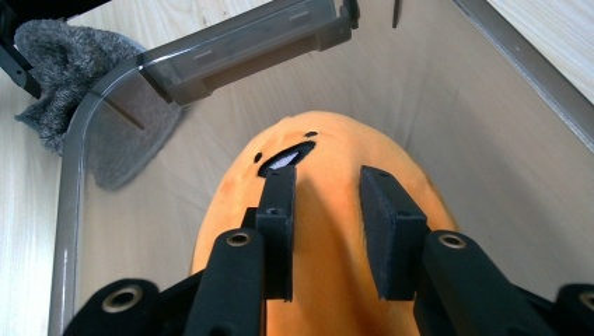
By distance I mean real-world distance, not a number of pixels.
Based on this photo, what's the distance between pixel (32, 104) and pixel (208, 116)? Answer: about 219 mm
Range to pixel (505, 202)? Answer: about 198 mm
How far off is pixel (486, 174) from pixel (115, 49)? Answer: about 367 mm
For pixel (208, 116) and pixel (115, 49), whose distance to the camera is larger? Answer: pixel (115, 49)
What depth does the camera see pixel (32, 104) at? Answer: about 334 mm
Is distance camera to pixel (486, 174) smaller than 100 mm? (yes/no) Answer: no
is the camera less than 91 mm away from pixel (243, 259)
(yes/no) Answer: yes
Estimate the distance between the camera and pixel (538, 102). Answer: about 221 mm
